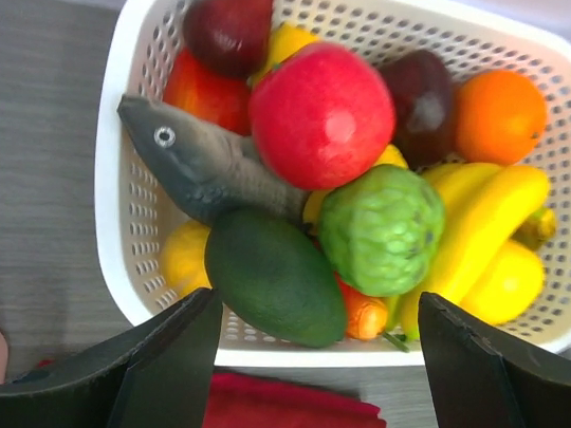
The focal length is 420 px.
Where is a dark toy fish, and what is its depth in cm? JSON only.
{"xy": [207, 167], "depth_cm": 22.2}
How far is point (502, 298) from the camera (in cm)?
30.0
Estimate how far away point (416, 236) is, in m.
0.221
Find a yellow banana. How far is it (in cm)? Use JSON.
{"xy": [482, 224], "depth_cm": 25.7}
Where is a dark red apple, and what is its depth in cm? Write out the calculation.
Location: (226, 24)
Edges: (183, 35), (269, 35)
Apparent span = 269 - 183 = 86 px
True span ≈ 5.0 cm
Depth = focal length · true span / apparent span = 420 · 5.0 / 86 = 24.4 cm
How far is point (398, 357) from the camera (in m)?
0.262
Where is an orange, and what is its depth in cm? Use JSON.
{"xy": [501, 106], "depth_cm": 30.9}
